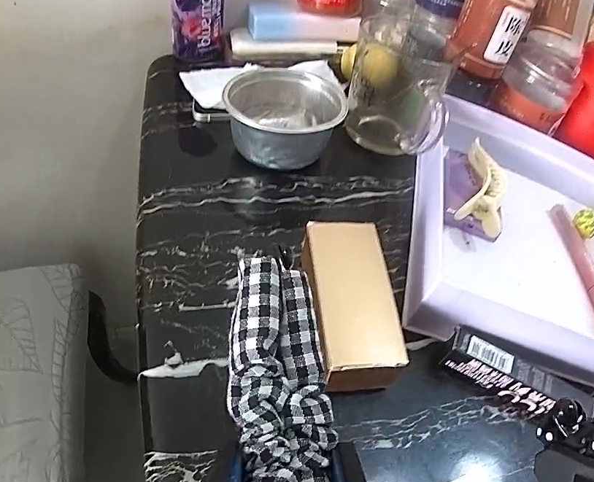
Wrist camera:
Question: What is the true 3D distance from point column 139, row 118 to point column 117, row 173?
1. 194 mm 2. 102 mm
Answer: 2

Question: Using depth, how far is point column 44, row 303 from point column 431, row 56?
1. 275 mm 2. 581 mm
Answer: 2

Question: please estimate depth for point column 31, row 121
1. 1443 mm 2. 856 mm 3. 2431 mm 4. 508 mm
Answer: 4

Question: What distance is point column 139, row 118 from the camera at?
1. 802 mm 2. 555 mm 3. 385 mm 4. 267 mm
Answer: 2

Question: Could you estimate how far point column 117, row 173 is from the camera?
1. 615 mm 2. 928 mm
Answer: 1

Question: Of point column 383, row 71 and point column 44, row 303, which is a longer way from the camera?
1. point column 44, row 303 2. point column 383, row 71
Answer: 1

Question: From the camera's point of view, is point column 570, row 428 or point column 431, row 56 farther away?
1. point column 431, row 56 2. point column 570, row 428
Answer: 1

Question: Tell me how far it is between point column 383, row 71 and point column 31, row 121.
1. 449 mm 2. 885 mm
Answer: 1

